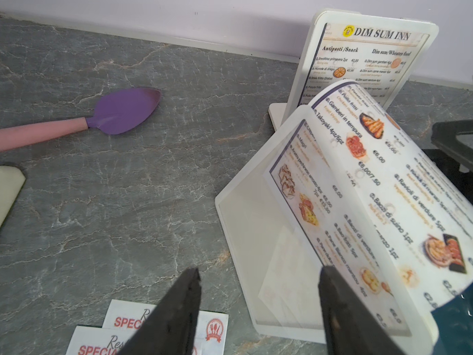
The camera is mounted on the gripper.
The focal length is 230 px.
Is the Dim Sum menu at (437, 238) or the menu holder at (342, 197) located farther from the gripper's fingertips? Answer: Dim Sum menu
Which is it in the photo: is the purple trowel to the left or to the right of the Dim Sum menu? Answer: left
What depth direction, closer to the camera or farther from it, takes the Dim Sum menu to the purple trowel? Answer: farther
